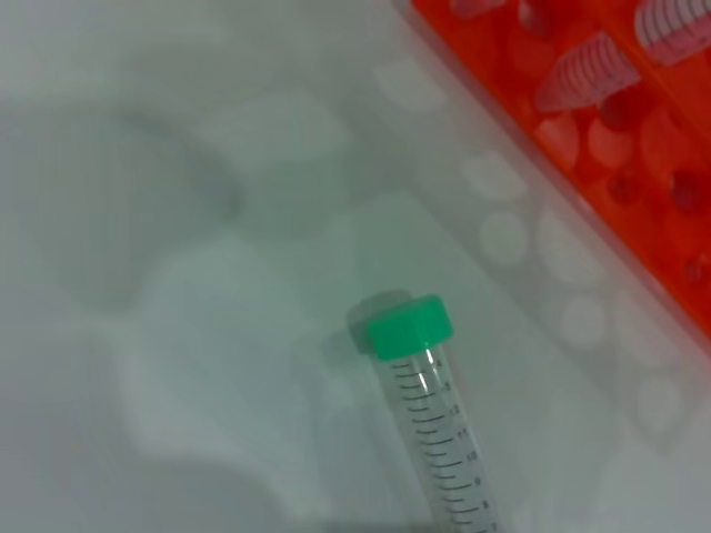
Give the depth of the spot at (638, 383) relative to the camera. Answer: Estimated at 21.0 cm.
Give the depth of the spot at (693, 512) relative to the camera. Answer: Estimated at 21.2 cm.
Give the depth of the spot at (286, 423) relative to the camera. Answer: Estimated at 17.2 cm.
